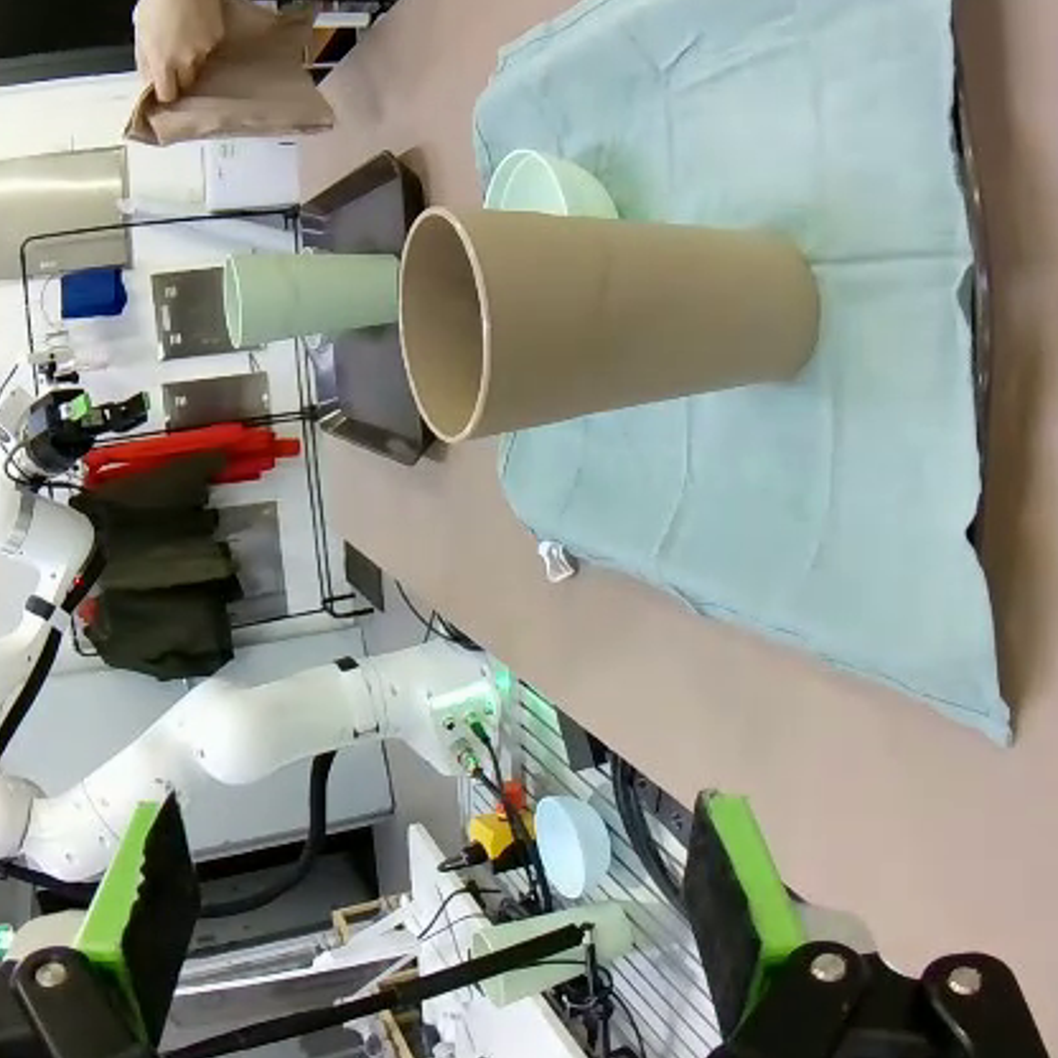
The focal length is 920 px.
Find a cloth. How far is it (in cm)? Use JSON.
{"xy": [756, 77], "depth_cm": 34.4}
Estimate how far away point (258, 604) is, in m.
4.697
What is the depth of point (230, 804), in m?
4.608
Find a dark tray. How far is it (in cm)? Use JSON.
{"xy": [367, 214], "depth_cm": 88.2}
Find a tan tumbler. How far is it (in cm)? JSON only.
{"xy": [542, 319], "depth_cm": 29.8}
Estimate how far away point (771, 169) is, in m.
0.352
